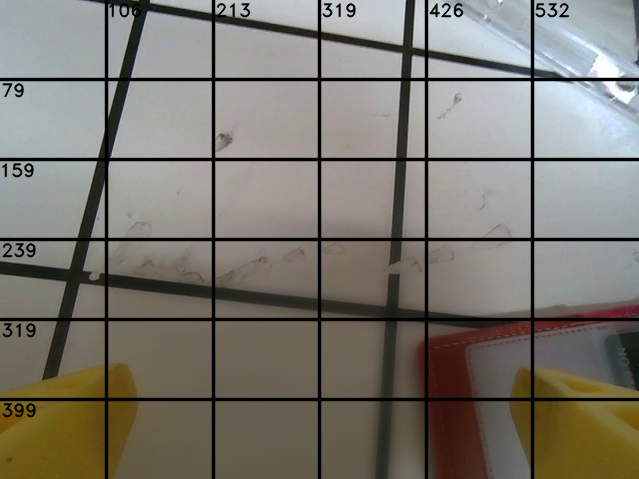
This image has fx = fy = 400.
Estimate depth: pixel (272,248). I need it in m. Roughly 0.128 meters
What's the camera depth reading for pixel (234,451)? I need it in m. Roughly 0.114 meters
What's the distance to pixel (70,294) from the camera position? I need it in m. Roughly 0.119 meters
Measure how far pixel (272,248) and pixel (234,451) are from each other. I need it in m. Roughly 0.061 meters
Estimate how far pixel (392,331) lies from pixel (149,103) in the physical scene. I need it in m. Roughly 0.112 meters
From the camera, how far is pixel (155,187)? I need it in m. Roughly 0.129 meters
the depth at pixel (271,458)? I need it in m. Roughly 0.115 meters
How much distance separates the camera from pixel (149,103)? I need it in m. Roughly 0.135 meters
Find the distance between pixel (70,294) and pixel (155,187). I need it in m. Roughly 0.042 meters
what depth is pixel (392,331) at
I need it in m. Roughly 0.127 meters
